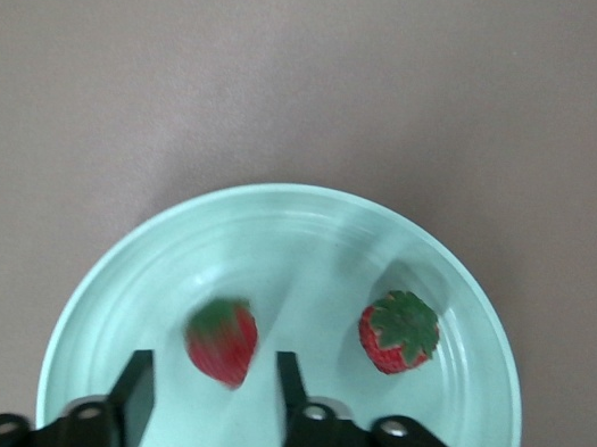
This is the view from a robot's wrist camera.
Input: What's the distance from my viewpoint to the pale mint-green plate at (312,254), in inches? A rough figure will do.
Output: 8 in
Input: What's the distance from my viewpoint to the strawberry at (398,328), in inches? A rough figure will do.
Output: 7 in
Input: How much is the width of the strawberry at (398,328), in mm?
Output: 32 mm
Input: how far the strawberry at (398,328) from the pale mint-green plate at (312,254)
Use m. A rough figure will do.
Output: 0.05 m
